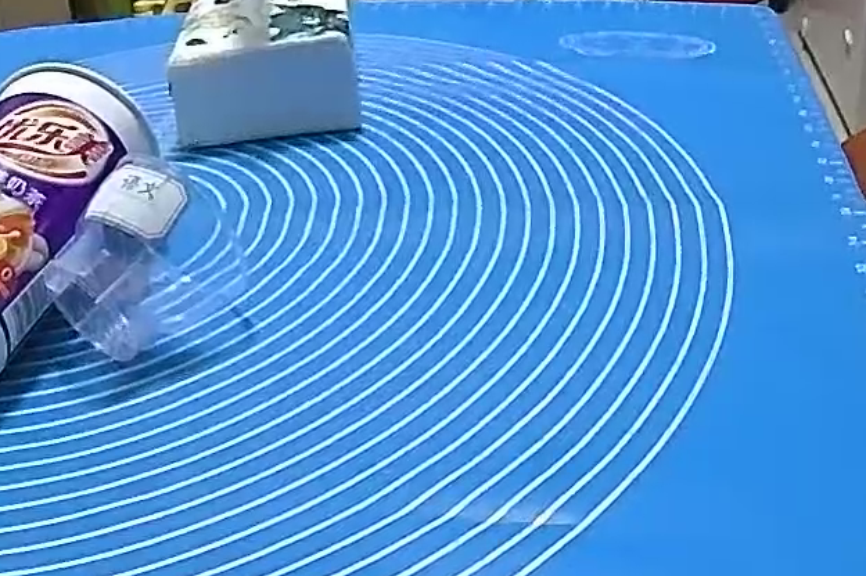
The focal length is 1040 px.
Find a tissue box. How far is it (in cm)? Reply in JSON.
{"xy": [293, 83], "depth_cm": 46.6}
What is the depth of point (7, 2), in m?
1.21
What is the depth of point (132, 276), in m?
0.32
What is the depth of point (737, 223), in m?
0.39
